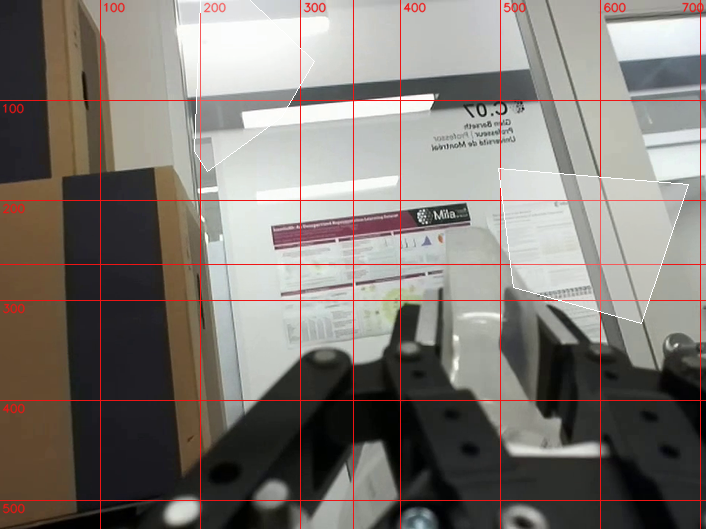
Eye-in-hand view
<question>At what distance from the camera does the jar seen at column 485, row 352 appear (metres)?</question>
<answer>About 0.15 m.</answer>
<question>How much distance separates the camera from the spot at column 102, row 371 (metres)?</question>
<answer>About 0.85 m.</answer>
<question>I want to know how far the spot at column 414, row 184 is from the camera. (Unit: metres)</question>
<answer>About 2.35 m.</answer>
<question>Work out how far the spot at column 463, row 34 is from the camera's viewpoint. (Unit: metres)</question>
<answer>About 2.51 m.</answer>
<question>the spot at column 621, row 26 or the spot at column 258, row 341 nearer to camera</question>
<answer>The spot at column 258, row 341.</answer>
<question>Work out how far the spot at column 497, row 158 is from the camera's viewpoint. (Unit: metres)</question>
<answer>About 2.41 m.</answer>
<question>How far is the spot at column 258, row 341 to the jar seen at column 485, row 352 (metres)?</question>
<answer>About 2.06 m.</answer>
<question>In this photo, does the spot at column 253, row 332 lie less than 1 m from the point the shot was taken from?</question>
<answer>Nope.</answer>
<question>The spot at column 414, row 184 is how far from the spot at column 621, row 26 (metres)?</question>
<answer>About 1.34 m.</answer>
